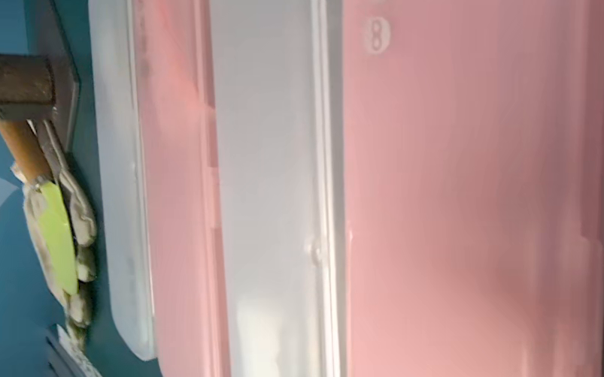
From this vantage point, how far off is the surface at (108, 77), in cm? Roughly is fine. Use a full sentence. The surface at (108, 77) has a depth from the camera of 33 centimetres.
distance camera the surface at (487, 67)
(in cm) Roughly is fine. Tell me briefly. The depth of the surface at (487, 67) is 10 centimetres.
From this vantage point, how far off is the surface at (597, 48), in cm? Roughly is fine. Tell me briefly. The surface at (597, 48) sits 9 centimetres from the camera.
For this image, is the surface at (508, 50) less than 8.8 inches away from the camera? Yes
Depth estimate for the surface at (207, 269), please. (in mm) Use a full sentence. The camera sees the surface at (207, 269) at a depth of 249 millimetres.
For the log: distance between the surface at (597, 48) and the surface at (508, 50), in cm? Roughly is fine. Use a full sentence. A straight line from the surface at (597, 48) to the surface at (508, 50) would be 2 centimetres long.
